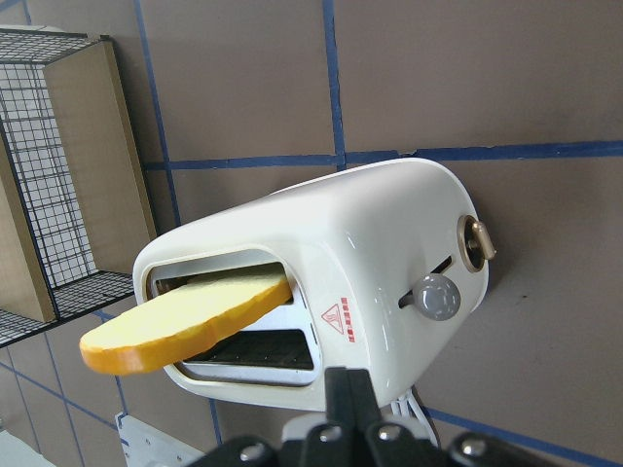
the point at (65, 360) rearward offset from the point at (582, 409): 537 mm
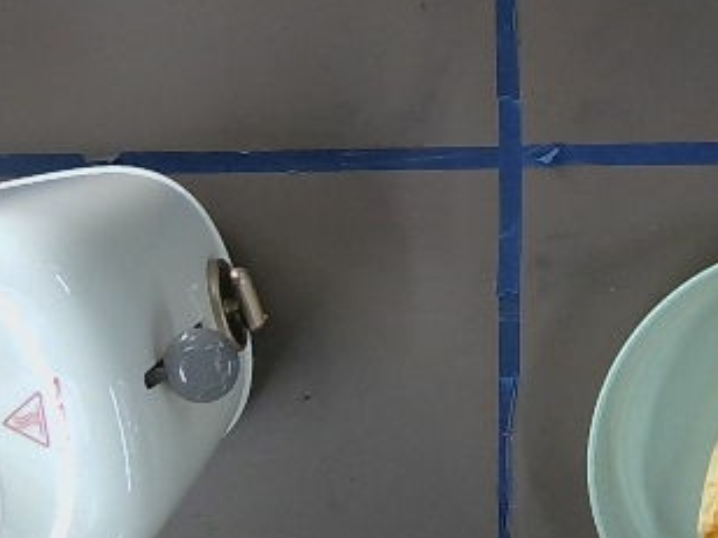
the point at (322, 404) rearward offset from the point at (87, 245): 147 mm
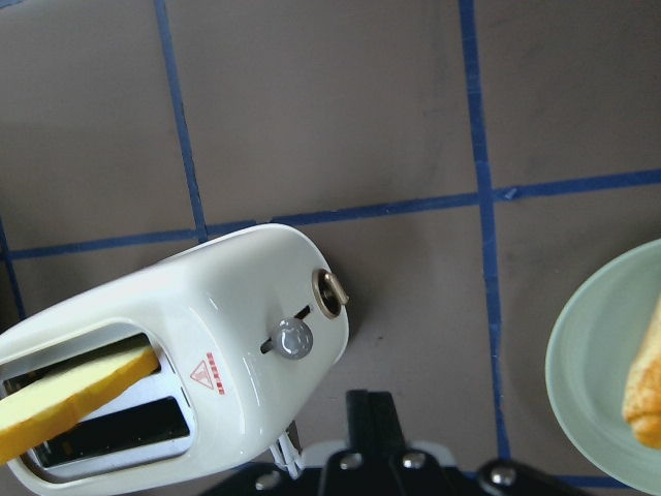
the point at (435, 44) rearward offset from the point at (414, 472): 237 mm
